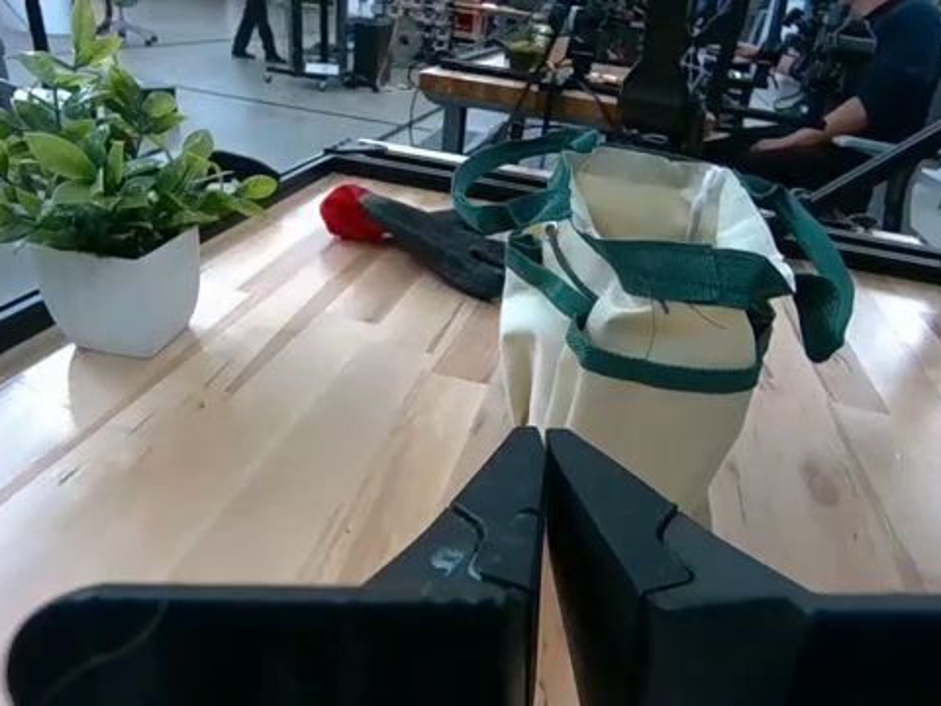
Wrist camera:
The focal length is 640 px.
<question>Need to know: does aligning with the potted plant require a leftward move of the jaws? (yes/no)</question>
<answer>yes</answer>
<question>Estimate the vertical offset, in the gripper's own frame, from the end-effector axis to the potted plant.</question>
<answer>25 mm up</answer>
<question>Project the fingertip-to-potted plant vector onto the approach axis: how long is it?</question>
<answer>210 mm</answer>
